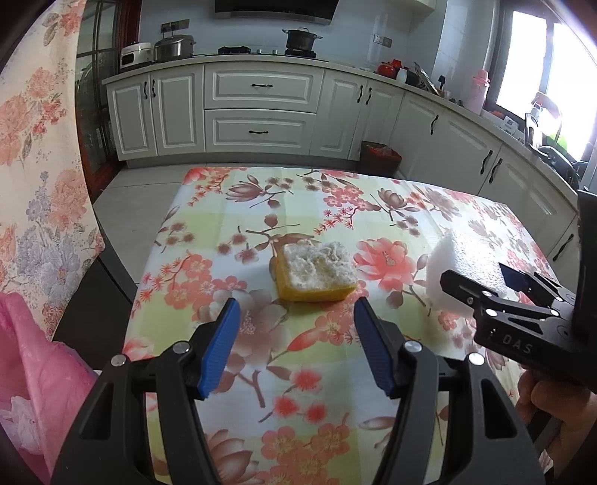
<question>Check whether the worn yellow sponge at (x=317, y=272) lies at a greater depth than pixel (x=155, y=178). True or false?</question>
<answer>False.</answer>
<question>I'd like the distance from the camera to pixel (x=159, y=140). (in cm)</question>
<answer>127.0 cm.</answer>
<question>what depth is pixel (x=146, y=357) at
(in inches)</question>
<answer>5.3 in.</answer>
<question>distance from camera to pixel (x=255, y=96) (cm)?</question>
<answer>118.2 cm.</answer>
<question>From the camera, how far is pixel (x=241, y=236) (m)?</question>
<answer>0.236 m.</answer>
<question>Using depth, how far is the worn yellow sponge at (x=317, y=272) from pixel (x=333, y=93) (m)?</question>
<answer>1.438 m.</answer>
